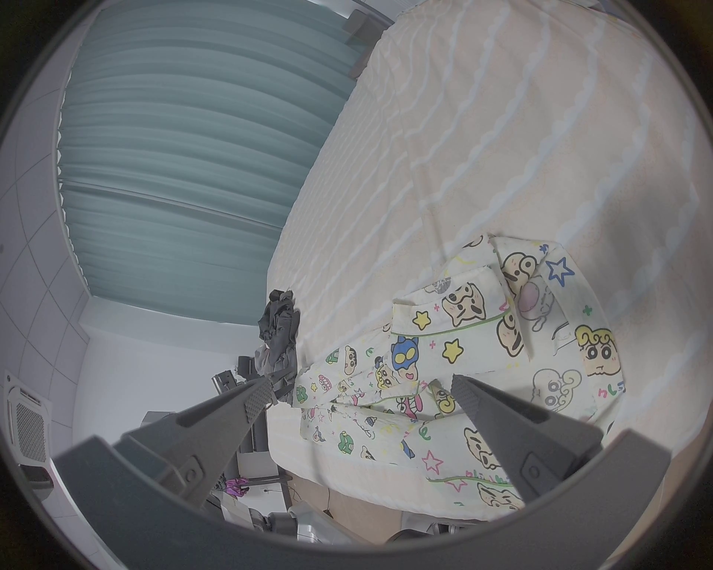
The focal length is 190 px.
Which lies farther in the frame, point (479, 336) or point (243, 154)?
point (243, 154)

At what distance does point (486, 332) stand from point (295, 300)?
0.694 metres

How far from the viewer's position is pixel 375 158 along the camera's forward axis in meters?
0.421

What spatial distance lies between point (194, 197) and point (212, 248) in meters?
0.536

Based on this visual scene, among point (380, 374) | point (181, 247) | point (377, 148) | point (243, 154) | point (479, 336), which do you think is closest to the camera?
point (479, 336)

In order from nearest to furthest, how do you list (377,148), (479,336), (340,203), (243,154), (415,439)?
(479,336) → (415,439) → (377,148) → (340,203) → (243,154)

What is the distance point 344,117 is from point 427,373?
3.536 feet

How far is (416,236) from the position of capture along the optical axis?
276mm

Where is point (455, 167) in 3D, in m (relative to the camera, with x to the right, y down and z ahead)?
(0.138, -0.163, 0.223)

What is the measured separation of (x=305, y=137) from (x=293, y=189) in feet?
1.369

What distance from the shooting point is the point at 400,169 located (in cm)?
32.8

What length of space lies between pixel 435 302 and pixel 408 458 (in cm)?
18.7

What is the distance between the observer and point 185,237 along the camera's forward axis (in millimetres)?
1385

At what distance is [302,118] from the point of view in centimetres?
104.6

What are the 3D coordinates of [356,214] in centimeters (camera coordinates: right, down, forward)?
(0.1, -16.9, 44.5)

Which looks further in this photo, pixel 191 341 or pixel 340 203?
pixel 191 341

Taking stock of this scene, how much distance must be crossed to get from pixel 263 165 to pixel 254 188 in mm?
204

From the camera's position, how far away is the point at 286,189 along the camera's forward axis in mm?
1420

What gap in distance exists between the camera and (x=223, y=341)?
2.269m

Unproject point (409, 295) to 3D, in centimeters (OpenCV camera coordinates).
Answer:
(6.9, 1.3, 24.2)

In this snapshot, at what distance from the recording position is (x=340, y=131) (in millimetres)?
742

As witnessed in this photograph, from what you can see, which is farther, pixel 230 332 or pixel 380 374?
pixel 230 332

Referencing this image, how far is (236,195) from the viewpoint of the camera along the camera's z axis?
1.312 metres
